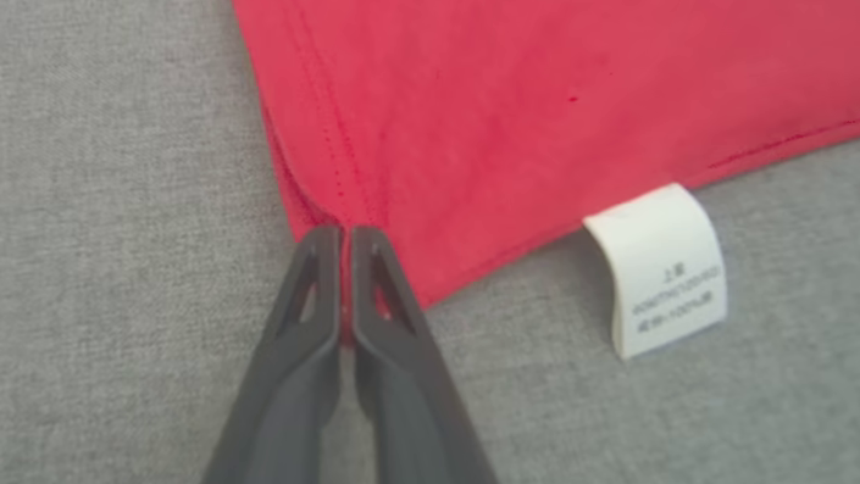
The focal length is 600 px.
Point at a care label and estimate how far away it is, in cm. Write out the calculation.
Pixel: (659, 267)
Endpoints: (637, 198), (680, 338)
Size in pixels = sqrt((680 - 637)**2 + (338 - 198)**2) = 146 px
Physical size ~ 2.9 cm
Depth = focal length * physical size / size in pixels = 600 * 2.9 / 146 = 11.9 cm
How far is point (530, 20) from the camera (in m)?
0.15
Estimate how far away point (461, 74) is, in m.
0.14
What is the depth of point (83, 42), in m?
0.14
